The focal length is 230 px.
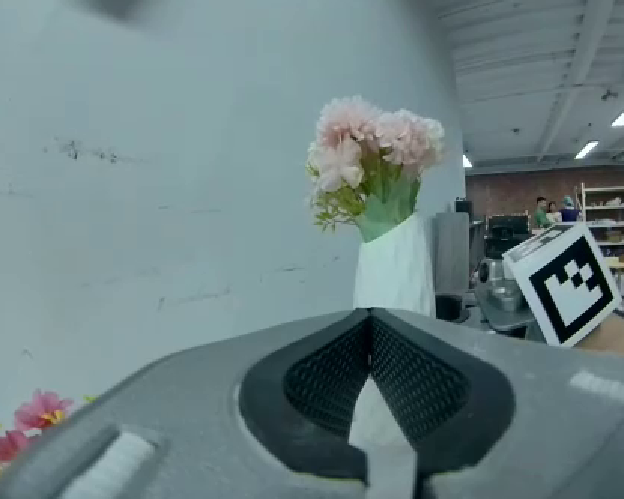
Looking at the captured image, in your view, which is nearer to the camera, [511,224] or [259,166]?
[259,166]

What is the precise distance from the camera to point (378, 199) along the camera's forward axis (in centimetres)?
16.5

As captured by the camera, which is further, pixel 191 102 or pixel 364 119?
pixel 191 102

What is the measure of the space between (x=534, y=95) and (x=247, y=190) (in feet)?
11.03

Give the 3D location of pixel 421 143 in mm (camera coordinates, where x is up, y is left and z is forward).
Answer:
(73, -74, 132)

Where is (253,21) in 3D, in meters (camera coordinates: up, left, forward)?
(0.374, 0.130, 0.278)

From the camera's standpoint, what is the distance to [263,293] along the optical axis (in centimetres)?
38.4

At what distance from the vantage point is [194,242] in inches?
11.98

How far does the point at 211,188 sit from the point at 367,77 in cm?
52.6

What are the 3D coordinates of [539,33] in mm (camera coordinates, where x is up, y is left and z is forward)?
(1783, -1821, 712)

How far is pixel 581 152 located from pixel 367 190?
197.18 inches

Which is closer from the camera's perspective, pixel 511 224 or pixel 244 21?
pixel 244 21

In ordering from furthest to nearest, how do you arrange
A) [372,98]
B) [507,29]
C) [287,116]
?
[507,29]
[372,98]
[287,116]

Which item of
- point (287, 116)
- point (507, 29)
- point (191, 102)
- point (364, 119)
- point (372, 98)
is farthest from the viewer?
point (507, 29)

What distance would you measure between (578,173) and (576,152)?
43.0 centimetres

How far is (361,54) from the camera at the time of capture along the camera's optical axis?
0.48 metres

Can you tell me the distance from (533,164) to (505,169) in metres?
0.56

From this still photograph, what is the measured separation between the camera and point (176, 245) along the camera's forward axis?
289mm

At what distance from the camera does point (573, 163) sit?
2.04m

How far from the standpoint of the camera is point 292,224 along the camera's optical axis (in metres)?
0.41

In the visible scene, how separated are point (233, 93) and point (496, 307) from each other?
41.1cm

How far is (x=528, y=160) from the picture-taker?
2639 millimetres

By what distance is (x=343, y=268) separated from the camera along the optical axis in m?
0.51
